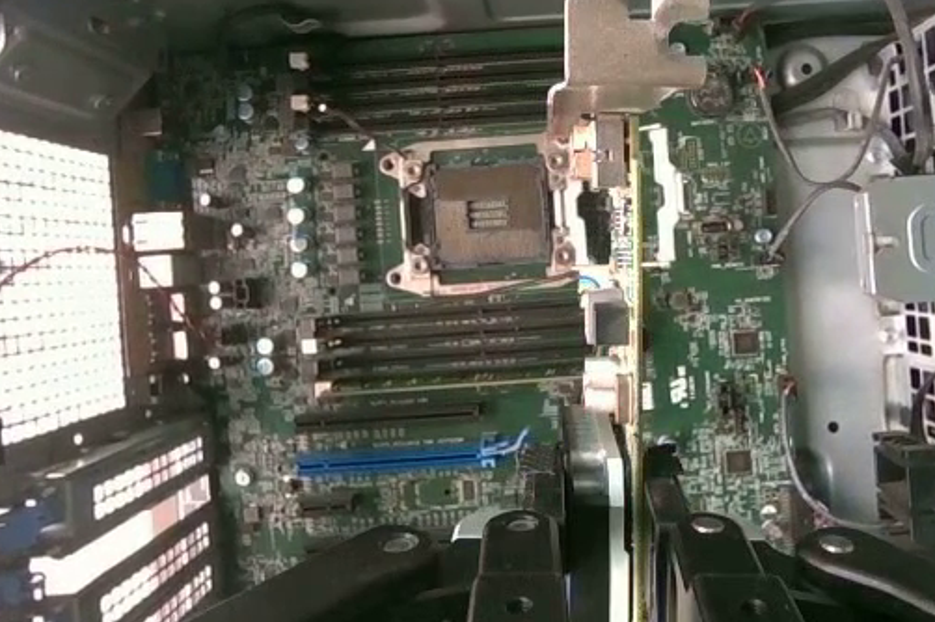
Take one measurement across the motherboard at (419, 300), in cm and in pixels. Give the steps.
Physical size ≈ 28.1 cm
Edges: (203, 318), (775, 273)
Apparent size = √((775 − 203)² + (318 − 273)²) = 574 px
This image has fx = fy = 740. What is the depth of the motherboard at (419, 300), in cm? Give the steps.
Depth = focal length × physical size / apparent size = 740 × 28.1 / 574 = 36.2 cm
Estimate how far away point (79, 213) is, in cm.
30.0
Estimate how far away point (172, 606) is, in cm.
31.3
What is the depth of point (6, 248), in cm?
25.9
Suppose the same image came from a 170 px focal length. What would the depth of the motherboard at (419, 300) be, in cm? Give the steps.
Depth = focal length × physical size / apparent size = 170 × 28.1 / 574 = 8.3 cm
